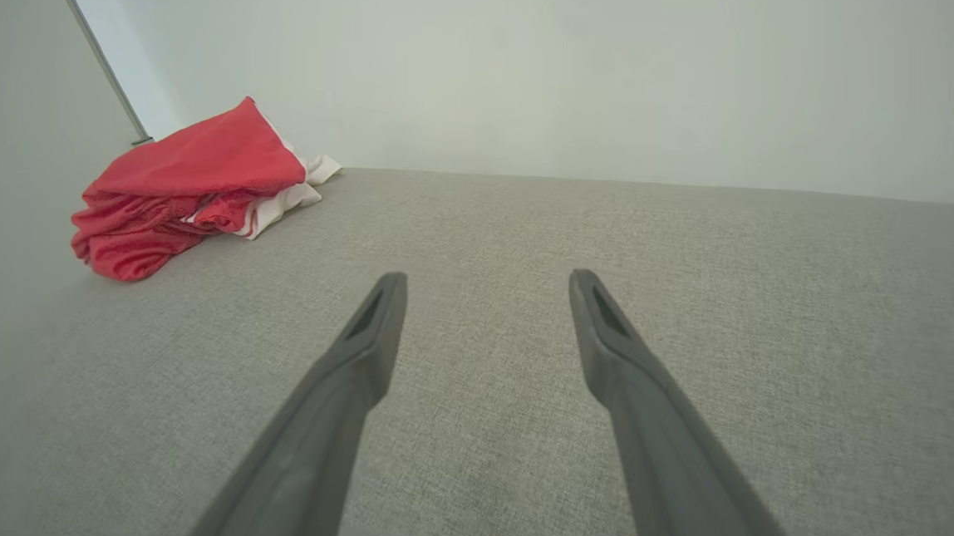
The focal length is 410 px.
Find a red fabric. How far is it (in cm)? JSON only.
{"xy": [223, 163], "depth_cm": 39.5}
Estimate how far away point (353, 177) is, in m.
0.530
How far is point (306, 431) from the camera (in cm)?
6.5
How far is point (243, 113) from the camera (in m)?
0.432
